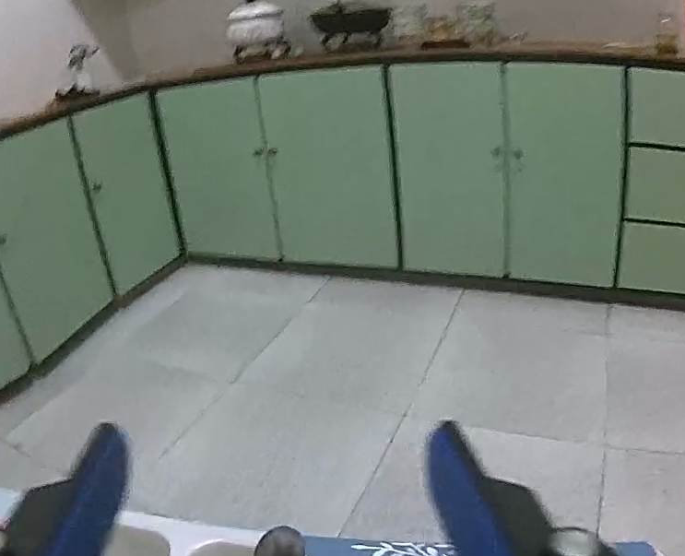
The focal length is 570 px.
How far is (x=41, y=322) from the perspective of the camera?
5.227 ft

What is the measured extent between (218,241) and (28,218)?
0.83m

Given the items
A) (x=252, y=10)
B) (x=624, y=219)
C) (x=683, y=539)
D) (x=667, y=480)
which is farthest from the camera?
(x=252, y=10)

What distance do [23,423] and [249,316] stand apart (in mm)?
810

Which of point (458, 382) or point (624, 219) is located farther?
point (624, 219)

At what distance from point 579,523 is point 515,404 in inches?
15.60

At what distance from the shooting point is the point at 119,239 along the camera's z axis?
193.5cm

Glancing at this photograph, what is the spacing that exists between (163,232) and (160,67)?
0.97m

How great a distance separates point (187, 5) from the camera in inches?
92.91

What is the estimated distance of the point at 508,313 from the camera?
5.603 ft

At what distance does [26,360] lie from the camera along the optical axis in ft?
5.06

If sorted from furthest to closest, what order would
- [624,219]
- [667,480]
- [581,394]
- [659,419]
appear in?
1. [624,219]
2. [581,394]
3. [659,419]
4. [667,480]

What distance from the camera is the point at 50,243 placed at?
1.62 meters

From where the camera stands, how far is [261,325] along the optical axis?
70.62 inches

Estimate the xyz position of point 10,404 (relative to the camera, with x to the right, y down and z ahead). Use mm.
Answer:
(-1001, 384, 1475)

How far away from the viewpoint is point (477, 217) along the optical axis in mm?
1761

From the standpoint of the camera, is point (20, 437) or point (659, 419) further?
point (20, 437)

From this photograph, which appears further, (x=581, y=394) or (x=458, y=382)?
(x=458, y=382)

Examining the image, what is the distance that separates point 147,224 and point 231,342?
26.57 inches

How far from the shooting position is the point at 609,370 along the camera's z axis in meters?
1.39

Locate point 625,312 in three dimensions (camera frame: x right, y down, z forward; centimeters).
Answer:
(90.9, 10.2, 164.7)

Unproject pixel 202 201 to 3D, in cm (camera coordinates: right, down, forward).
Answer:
(-54.4, -30.2, 215.3)

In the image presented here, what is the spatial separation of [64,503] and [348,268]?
195.6 cm
